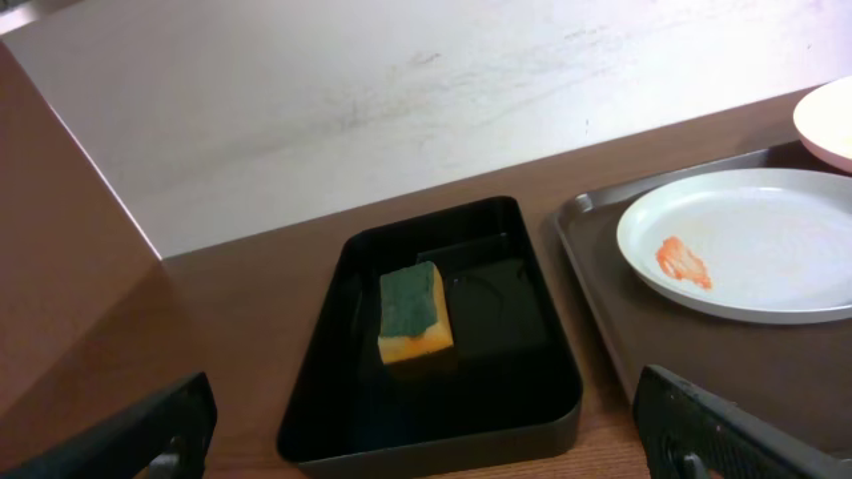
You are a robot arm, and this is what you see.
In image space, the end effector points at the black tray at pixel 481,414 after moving down.
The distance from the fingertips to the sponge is 0.240 m.
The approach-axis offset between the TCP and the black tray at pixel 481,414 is 0.136 m.
